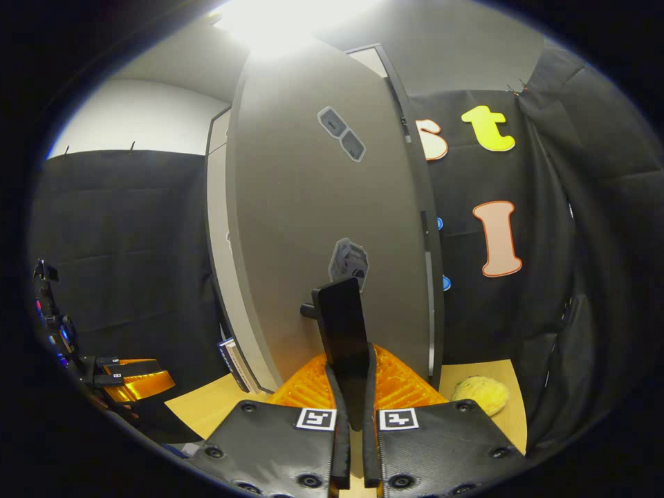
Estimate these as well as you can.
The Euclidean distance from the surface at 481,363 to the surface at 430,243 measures 84.0cm.
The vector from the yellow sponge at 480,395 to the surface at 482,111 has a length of 117.7cm.
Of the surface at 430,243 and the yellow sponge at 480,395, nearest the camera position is the surface at 430,243.
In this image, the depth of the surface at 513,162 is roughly 56.6cm.
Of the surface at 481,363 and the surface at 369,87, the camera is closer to the surface at 369,87.
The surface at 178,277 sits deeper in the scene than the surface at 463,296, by 39.5cm.
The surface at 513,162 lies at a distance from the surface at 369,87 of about 73.7cm.
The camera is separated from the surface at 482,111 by 58.9cm.
